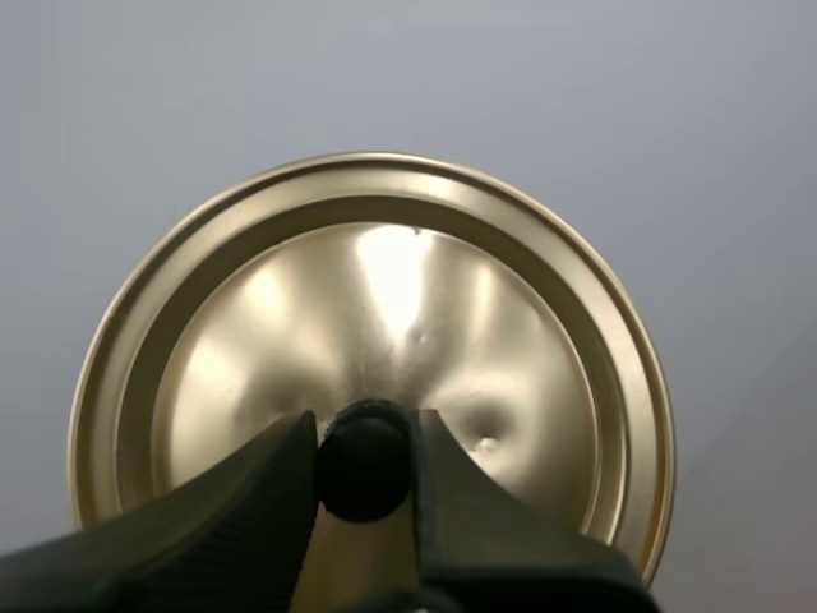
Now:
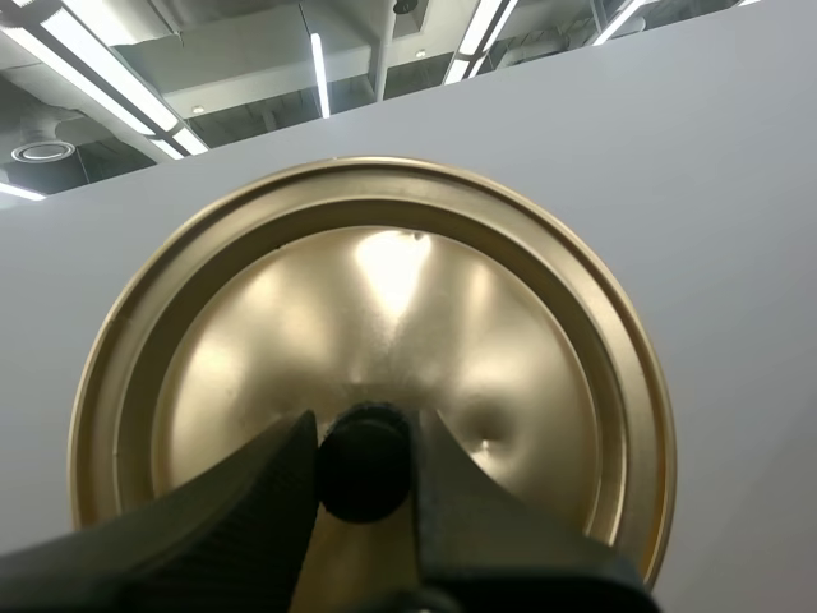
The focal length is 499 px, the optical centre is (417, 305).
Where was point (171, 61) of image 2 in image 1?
out of view
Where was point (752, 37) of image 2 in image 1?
out of view
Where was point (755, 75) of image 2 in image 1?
out of view
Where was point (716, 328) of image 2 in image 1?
[750, 205]
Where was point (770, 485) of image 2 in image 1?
[780, 378]
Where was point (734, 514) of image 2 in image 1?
[740, 407]
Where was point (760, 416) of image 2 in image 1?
[782, 305]
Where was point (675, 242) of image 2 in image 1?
[717, 96]
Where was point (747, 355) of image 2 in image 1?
[779, 237]
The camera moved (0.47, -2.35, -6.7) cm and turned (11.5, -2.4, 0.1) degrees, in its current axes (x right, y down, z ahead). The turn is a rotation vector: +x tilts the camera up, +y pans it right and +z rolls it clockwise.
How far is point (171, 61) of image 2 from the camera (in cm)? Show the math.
In image 1: out of view, so can't triangulate
Depth: about 249.6 cm
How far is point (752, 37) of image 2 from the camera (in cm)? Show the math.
In image 1: out of view, so can't triangulate
Depth: about 45.1 cm
